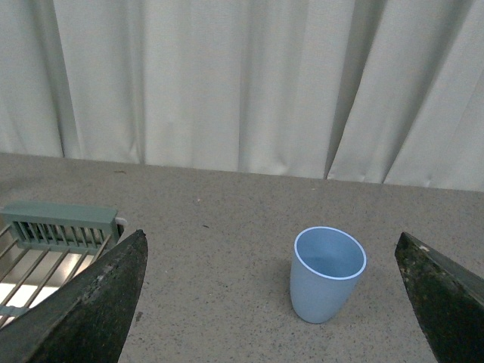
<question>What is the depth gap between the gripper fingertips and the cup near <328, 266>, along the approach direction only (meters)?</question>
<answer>~0.202 meters</answer>
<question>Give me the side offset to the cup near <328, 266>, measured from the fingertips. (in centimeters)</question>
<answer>right by 10.1 centimeters</answer>
